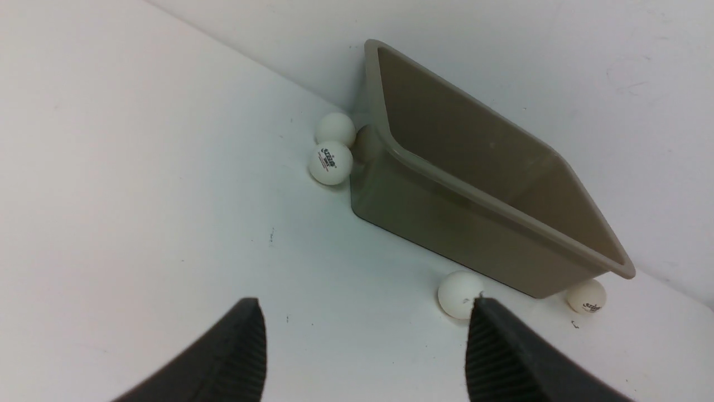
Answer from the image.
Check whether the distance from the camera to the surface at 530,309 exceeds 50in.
No
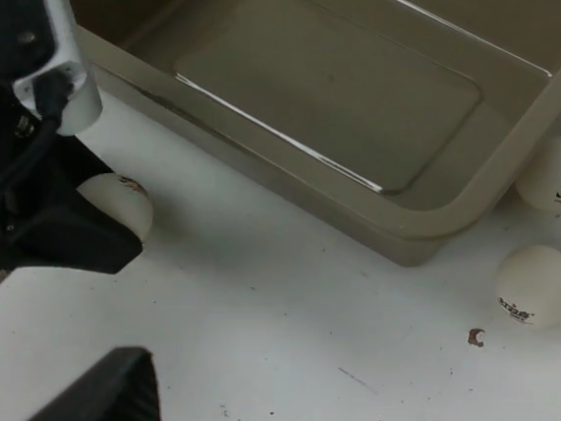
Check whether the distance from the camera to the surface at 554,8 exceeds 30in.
No
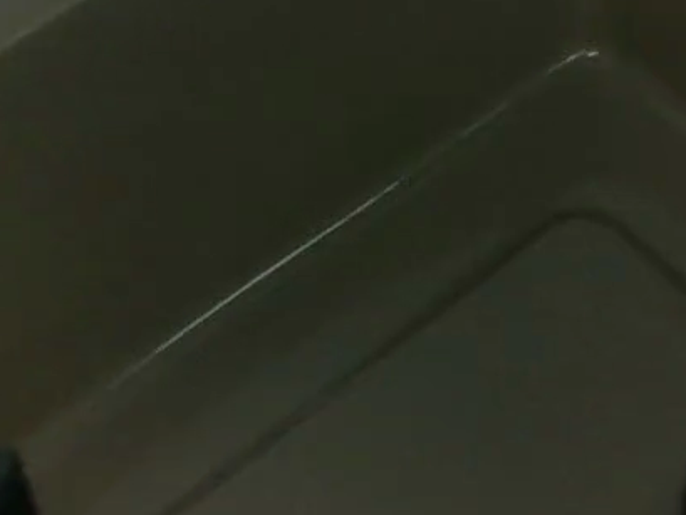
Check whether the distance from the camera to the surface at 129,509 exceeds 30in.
No
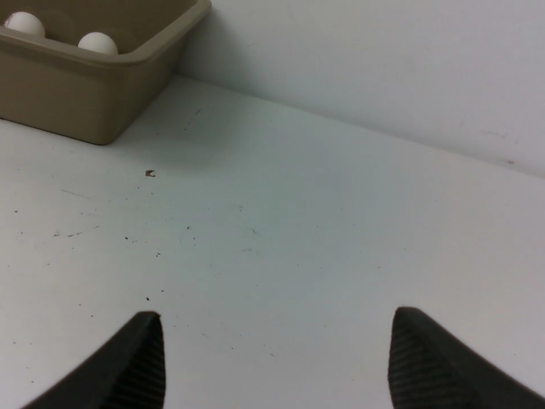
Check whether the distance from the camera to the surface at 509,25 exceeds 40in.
No
